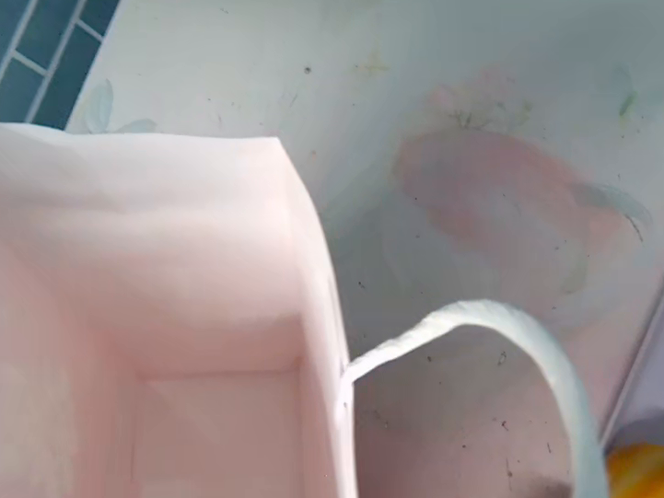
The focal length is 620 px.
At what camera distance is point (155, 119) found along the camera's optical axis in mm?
602

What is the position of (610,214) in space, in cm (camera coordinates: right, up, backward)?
(16.6, 1.9, -35.0)

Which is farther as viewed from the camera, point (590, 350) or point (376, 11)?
point (376, 11)

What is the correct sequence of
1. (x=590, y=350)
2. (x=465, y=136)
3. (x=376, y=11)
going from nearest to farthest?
(x=590, y=350)
(x=465, y=136)
(x=376, y=11)

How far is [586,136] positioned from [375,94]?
16.4 centimetres

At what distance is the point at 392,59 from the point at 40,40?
41.1 cm

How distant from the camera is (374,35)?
490mm

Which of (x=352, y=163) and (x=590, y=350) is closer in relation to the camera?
(x=590, y=350)

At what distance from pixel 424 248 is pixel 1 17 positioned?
50.1 centimetres

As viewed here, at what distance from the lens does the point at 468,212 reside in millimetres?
401

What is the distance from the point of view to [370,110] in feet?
1.538

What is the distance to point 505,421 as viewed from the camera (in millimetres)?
348

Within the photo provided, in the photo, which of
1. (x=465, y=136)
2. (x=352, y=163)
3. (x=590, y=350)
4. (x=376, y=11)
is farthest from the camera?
(x=376, y=11)

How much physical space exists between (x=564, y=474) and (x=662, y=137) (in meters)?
0.192

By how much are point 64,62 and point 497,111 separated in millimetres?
506

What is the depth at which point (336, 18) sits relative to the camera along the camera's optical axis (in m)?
0.517

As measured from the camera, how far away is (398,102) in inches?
18.00

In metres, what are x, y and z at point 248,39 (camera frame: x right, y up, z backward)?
(-0.066, 0.168, -0.568)

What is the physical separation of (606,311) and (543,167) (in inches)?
3.76

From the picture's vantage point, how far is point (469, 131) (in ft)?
1.370

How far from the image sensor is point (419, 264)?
408mm

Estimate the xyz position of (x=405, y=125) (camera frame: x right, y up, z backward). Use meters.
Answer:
(0.056, 0.081, -0.447)
